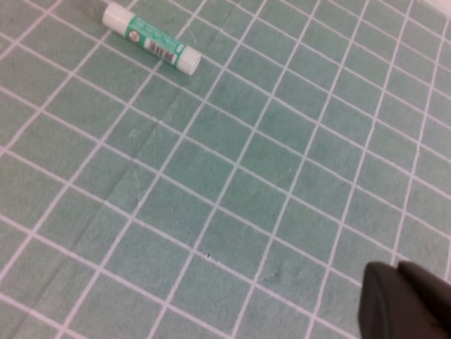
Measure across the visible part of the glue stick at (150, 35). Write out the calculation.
Physical span: about 1.8 cm
Edge pixels: (144, 48), (156, 27)
Span in the image = sqrt((156 - 144)^2 + (48 - 27)^2) = 24 px
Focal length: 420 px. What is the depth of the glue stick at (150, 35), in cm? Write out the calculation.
Depth = focal length * physical span / span in the image = 420 * 1.8 / 24 = 31.5 cm
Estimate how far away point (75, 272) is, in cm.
26.4
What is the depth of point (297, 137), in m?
0.352
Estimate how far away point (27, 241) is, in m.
0.263
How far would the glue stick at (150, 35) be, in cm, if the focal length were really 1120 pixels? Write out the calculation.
Depth = focal length * physical span / span in the image = 1120 * 1.8 / 24 = 84.0 cm
